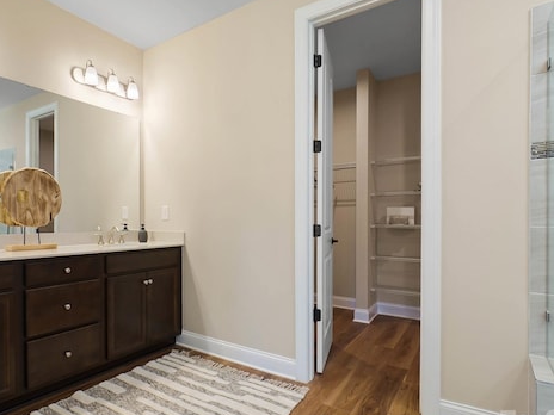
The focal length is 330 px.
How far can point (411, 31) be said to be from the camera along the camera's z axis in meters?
3.03

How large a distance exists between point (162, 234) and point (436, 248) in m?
2.11

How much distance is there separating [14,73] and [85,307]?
167 centimetres

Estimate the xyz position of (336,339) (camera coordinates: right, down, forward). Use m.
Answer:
(0.52, 1.20, 2.98)

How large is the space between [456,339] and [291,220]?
1115mm

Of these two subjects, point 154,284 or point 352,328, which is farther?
point 352,328

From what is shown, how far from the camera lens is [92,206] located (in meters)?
2.54

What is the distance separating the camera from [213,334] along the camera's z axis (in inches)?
99.2

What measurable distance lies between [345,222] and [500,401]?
2.61 m

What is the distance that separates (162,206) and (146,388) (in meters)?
1.48

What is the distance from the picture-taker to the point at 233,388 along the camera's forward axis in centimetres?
198

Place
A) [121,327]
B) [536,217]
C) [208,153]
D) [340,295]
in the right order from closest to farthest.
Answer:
[536,217] → [121,327] → [208,153] → [340,295]

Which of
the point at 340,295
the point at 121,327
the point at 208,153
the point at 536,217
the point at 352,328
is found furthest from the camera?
the point at 340,295

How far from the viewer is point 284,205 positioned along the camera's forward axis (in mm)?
2268

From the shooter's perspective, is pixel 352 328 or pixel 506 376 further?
pixel 352 328

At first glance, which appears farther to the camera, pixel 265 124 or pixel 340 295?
pixel 340 295

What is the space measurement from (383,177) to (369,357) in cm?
212

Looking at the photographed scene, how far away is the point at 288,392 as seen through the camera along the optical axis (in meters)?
1.97

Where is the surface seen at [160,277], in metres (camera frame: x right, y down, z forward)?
(-0.93, 0.56, 2.50)

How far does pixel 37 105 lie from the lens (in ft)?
7.29

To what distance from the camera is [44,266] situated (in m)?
1.76

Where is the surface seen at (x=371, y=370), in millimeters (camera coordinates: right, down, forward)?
(660, 1159, 2351)

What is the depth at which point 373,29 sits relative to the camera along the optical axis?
2956mm
